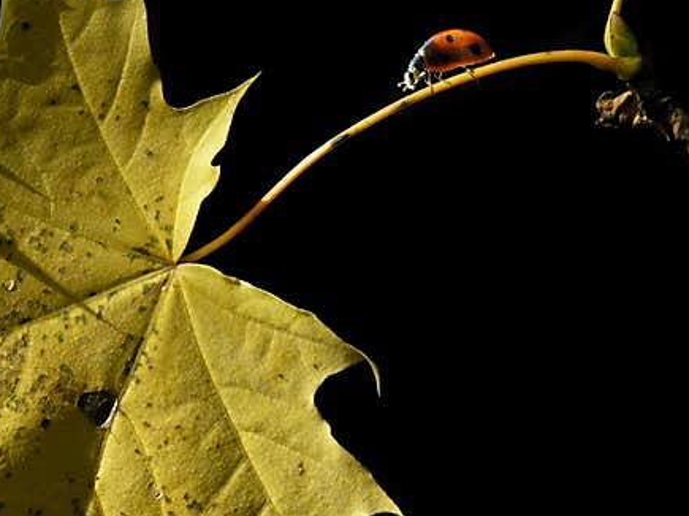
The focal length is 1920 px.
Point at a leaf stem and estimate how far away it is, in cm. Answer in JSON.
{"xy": [401, 106], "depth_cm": 14.4}
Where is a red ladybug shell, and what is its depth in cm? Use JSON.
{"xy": [445, 56], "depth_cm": 15.2}
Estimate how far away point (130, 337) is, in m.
0.147
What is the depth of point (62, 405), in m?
0.147
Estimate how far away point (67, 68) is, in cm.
14.4
